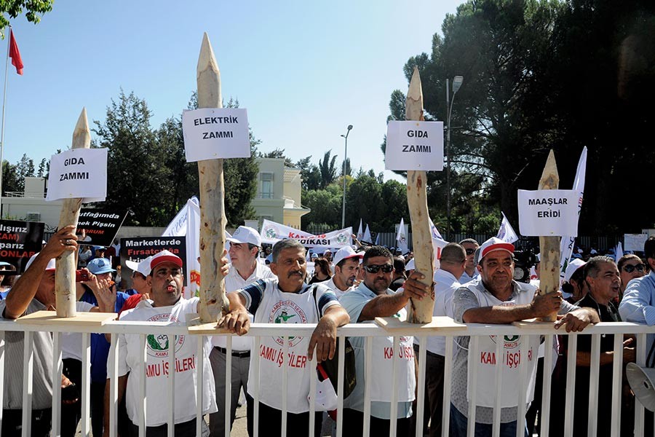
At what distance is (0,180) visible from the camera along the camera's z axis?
73.9ft

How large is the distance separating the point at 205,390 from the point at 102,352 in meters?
1.28

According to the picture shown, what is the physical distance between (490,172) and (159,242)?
1081 inches

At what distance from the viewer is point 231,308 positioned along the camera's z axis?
9.46 ft

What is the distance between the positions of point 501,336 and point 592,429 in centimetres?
75

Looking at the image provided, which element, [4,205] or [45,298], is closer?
[45,298]

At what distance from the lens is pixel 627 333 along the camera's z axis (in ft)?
10.3

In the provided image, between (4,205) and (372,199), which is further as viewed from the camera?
(372,199)

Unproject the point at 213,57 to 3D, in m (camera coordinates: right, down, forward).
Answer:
(-0.61, -0.86, 2.76)

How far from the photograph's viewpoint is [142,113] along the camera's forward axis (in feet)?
96.9

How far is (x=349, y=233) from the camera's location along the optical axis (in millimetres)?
14766

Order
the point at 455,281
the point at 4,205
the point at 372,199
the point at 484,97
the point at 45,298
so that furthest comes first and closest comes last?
1. the point at 372,199
2. the point at 4,205
3. the point at 484,97
4. the point at 455,281
5. the point at 45,298

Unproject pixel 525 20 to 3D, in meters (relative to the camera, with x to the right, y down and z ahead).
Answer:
(10.78, -10.78, 28.30)

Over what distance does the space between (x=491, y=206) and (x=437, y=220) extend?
3.56 m

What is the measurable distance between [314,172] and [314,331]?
77003 millimetres

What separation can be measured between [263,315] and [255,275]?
6.88 feet

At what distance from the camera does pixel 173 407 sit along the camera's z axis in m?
2.65

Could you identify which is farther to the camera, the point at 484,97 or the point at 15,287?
the point at 484,97

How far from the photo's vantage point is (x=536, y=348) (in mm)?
2953

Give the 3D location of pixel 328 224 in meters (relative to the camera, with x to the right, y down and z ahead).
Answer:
(0.12, 0.68, 57.06)

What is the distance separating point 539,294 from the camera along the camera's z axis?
115 inches

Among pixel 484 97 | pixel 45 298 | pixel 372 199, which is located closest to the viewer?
pixel 45 298

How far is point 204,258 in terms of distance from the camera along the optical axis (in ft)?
9.09
